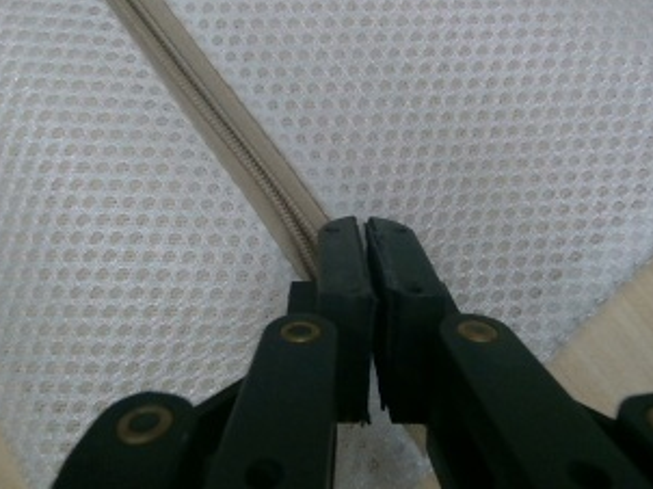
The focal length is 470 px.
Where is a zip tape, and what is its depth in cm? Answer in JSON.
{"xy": [219, 122], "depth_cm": 10.3}
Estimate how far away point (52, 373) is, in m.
0.092
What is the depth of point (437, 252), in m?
0.098
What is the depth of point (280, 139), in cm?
10.3
